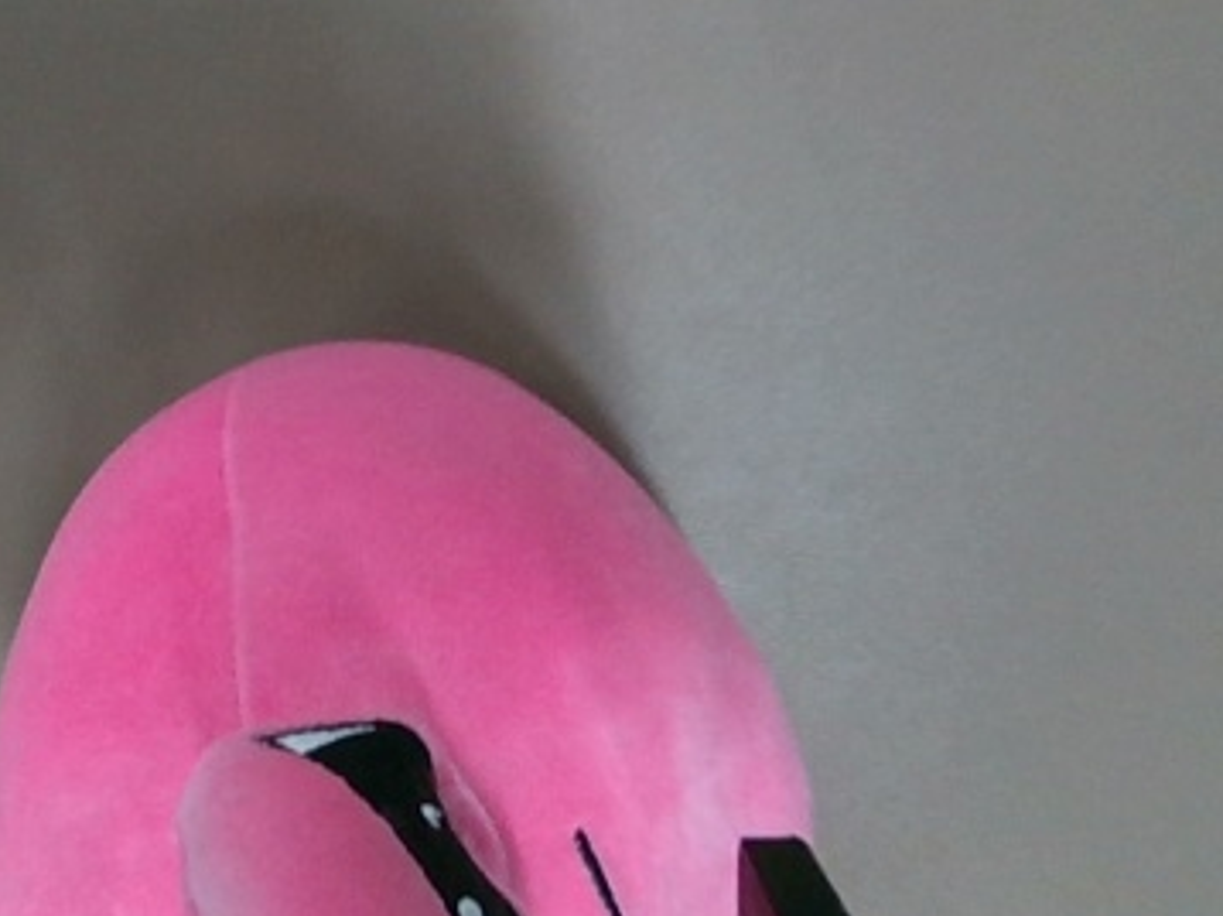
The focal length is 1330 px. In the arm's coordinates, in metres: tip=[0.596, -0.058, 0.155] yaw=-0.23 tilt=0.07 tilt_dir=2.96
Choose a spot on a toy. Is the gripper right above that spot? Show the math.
Toy: at (363, 586)
Going straight down, the gripper lands at: (352, 866)
Offset right in the picture ≈ -0.004 m
Offset up in the picture ≈ 0.025 m
Picture right, in the arm's axes = (cos(yaw), sin(yaw)) = (cos(-0.23), sin(-0.23)) = (0.974, -0.228)
Picture up, in the arm's axes = (-sin(yaw), cos(yaw)) = (0.228, 0.974)
Move = offset right · picture right + offset up · picture up = -0.004 · (0.974, -0.228) + 0.025 · (0.228, 0.974) = (0.002, 0.025) m
Target = tip + move = (0.596, -0.058) + (0.002, 0.025) = (0.598, -0.033) m
Length of the move = √(0.002² + 0.025²) = 0.025 m
Lined up (within 0.02 m)? 0.025 ≥ 0.02, so no
